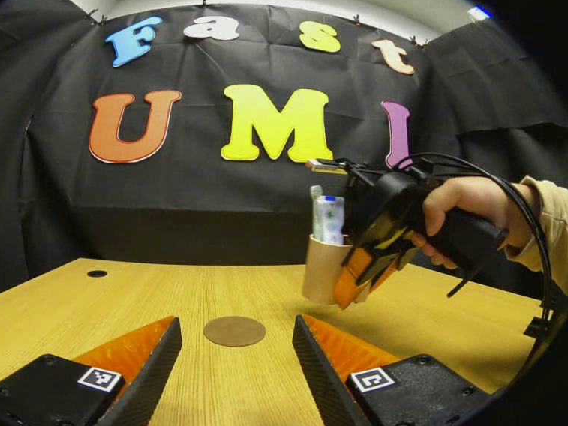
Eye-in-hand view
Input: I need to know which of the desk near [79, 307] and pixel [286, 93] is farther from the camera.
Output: Pixel [286, 93]
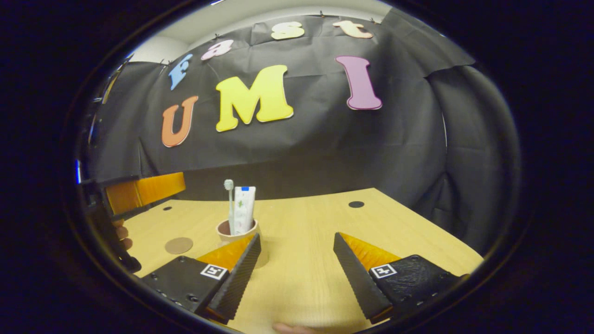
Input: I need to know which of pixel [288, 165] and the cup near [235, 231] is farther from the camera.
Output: Pixel [288, 165]
